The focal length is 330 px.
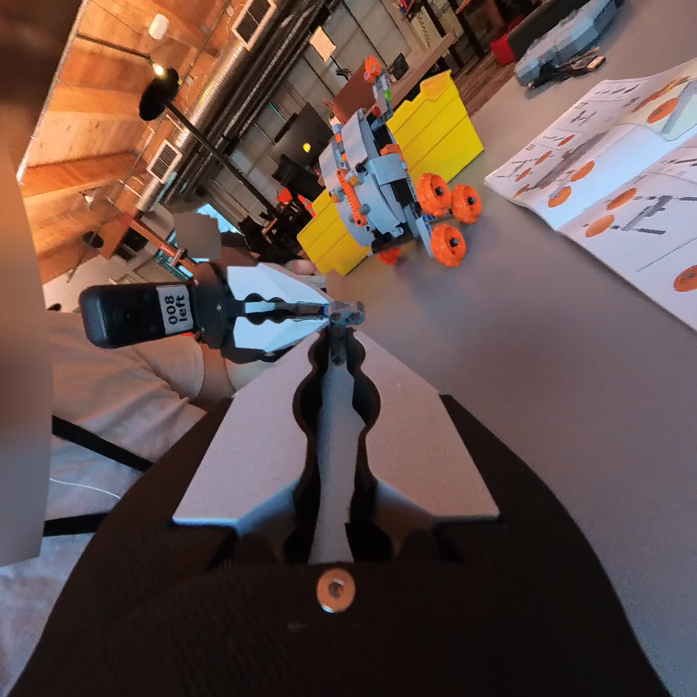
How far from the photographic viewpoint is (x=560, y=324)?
0.189m

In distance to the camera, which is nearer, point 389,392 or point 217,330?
point 389,392

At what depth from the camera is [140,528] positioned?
0.060 meters

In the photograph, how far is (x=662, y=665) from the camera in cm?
9.1

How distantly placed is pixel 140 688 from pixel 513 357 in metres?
0.205

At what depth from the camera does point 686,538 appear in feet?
0.340

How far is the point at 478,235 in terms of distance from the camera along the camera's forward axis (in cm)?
32.2

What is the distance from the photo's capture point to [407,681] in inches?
1.58

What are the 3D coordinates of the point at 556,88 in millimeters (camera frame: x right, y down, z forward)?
(248, -309, 412)

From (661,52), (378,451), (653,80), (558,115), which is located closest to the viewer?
(378,451)

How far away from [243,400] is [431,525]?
0.191 ft

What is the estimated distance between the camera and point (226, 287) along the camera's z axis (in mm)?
258

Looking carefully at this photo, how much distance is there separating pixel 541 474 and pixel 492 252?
0.200 m

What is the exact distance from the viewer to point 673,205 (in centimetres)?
17.9

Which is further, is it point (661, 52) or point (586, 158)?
point (661, 52)

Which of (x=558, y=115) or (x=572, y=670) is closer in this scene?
(x=572, y=670)

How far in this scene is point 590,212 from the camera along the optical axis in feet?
0.736

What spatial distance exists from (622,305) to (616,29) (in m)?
0.440

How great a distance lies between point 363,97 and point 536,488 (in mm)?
3049

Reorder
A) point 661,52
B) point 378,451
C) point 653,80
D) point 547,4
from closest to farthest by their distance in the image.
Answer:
point 378,451
point 653,80
point 661,52
point 547,4

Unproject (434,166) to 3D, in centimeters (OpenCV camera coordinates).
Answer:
(11.8, -24.9, 46.6)

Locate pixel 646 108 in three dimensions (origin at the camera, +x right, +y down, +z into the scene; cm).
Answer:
(20.0, -16.1, 23.3)

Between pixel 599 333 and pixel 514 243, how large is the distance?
0.421 ft
